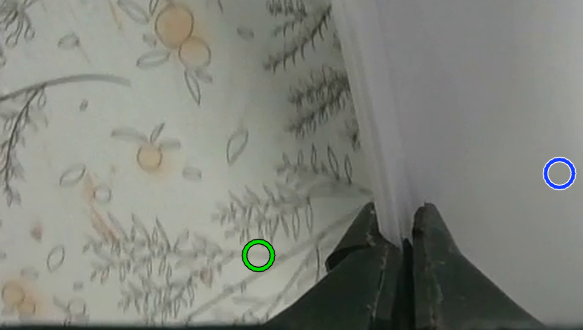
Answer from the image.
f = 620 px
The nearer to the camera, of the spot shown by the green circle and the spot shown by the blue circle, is the spot shown by the blue circle.
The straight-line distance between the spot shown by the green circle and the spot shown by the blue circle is 9.5 centimeters.
